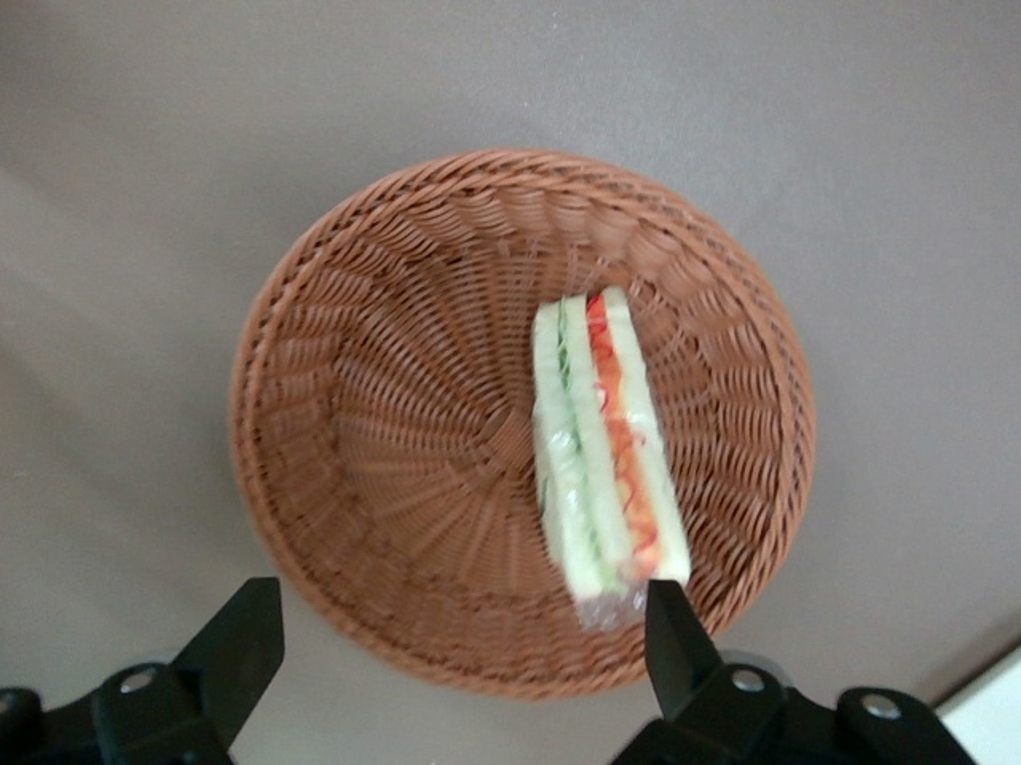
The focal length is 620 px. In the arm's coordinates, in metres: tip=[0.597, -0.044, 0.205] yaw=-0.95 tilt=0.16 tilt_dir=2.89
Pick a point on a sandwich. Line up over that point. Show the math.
Sandwich: pixel (607, 447)
Where the gripper would land: (533, 393)
Error right in the image: about 0.039 m
Error up in the image: about -0.002 m
Image right, in the arm's axes = (cos(yaw), sin(yaw)) = (cos(-0.95), sin(-0.95)) = (0.582, -0.813)
Image up, in the arm's axes = (-sin(yaw), cos(yaw)) = (0.813, 0.582)
Move = error right * image right + error up * image up = 0.039 * (0.582, -0.813) + (-0.002) * (0.813, 0.582) = (0.021, -0.033) m
Goal = tip + move = (0.597, -0.044) + (0.021, -0.033) = (0.618, -0.077) m
Distance to move = sqrt(0.021^2 + (-0.033)^2) = 0.039 m
Already lined up (within 0.02 m)? 0.039 >= 0.02, so no
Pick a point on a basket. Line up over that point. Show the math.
Basket: pixel (385, 415)
Where the gripper would land: (533, 393)
Error right in the image: about -0.086 m
Error up in the image: about -0.015 m
Image right, in the arm's axes = (cos(yaw), sin(yaw)) = (cos(-0.95), sin(-0.95)) = (0.582, -0.813)
Image up, in the arm's axes = (-sin(yaw), cos(yaw)) = (0.813, 0.582)
Move = error right * image right + error up * image up = -0.086 * (0.582, -0.813) + (-0.015) * (0.813, 0.582) = (-0.062, 0.061) m
Goal = tip + move = (0.597, -0.044) + (-0.062, 0.061) = (0.535, 0.017) m
Distance to move = sqrt((-0.062)^2 + 0.061^2) = 0.087 m
Already lined up (within 0.02 m)? 0.087 >= 0.02, so no
